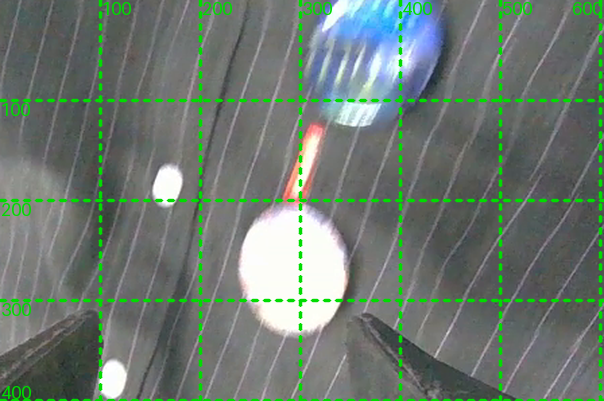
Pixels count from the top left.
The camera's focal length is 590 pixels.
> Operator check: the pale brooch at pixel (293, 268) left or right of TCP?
right
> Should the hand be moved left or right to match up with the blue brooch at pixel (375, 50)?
right
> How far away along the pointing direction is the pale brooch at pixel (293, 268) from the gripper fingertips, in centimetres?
roughly 4.7 centimetres
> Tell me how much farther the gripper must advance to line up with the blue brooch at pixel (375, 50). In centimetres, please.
roughly 8.2 centimetres
